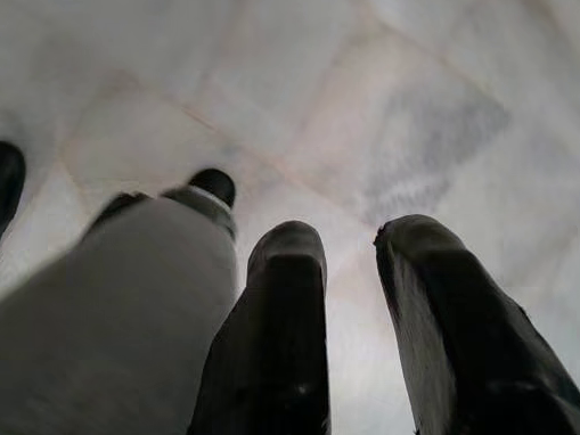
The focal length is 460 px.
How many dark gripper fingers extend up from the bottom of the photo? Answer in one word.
Two
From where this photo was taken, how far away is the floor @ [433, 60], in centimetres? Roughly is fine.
63 cm
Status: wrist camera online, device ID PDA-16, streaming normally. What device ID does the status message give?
PDA-16
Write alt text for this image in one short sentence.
A gripper held over a pale stone floor beside someone's leg.
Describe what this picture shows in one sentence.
Two black gripper fingers point toward a pale, marble-like tiled floor, with a person's grey-clad leg and dark footwear on the left.
